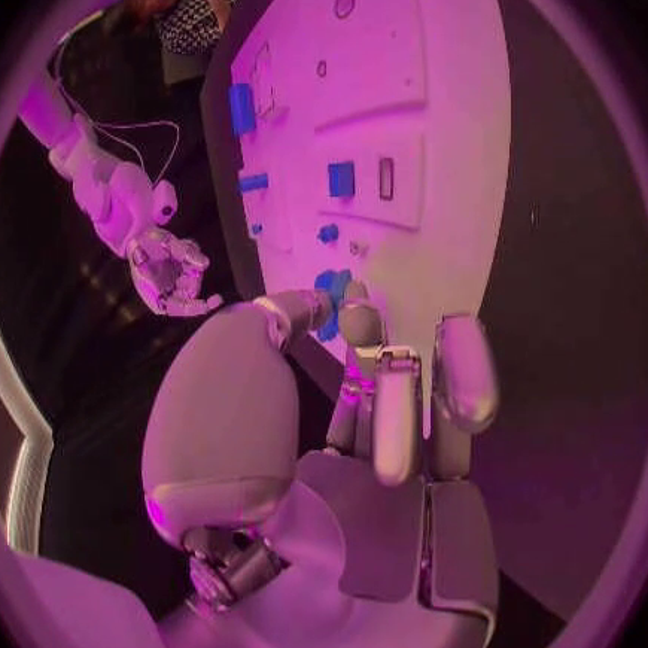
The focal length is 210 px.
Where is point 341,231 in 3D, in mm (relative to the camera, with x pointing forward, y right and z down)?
(191, 18, -72)

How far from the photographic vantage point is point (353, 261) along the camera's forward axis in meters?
0.195

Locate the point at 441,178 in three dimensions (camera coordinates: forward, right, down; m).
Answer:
(0.101, 0.072, -0.072)

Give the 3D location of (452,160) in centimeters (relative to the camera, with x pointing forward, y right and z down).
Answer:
(9.1, 7.5, -7.8)

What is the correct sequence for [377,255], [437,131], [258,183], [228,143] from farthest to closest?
[228,143], [258,183], [377,255], [437,131]

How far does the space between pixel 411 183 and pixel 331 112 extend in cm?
8.6

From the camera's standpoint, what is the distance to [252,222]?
1.125ft

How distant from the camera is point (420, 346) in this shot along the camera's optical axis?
0.538 feet

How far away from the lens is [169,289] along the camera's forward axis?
0.835 ft

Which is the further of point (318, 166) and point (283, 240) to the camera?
point (283, 240)

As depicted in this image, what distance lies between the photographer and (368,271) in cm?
18.4

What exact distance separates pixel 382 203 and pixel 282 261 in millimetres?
220

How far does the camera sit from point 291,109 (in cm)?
17.0

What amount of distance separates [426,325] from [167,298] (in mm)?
335

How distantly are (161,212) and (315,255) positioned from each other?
9.67 inches

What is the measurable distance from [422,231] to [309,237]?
0.145 m

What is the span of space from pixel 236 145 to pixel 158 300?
27.5cm

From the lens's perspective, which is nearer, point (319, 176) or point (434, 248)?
point (434, 248)

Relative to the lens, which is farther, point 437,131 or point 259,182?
point 259,182

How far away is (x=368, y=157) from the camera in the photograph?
130mm

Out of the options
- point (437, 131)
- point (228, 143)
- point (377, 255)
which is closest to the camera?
point (437, 131)

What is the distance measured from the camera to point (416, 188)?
0.113 m

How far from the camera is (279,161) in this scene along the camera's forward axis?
21.9cm
